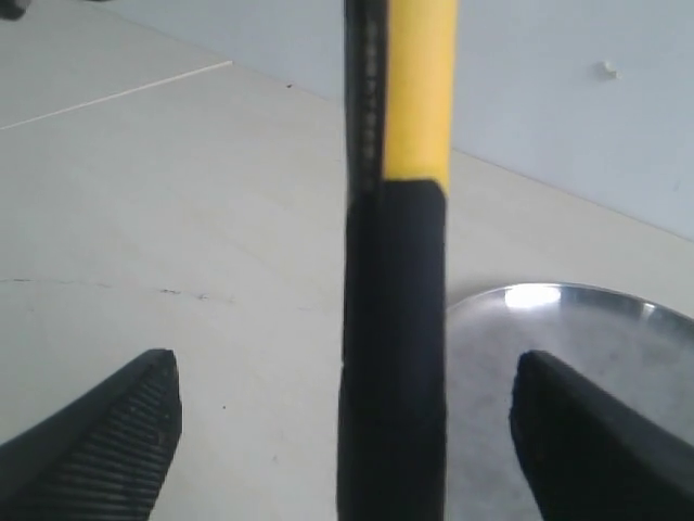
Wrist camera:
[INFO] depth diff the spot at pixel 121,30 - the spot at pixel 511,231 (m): 0.40
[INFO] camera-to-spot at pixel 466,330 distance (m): 0.37
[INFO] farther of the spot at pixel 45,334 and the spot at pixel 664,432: spot at pixel 45,334
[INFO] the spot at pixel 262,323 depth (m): 0.38
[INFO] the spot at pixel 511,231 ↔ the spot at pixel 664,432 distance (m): 0.42
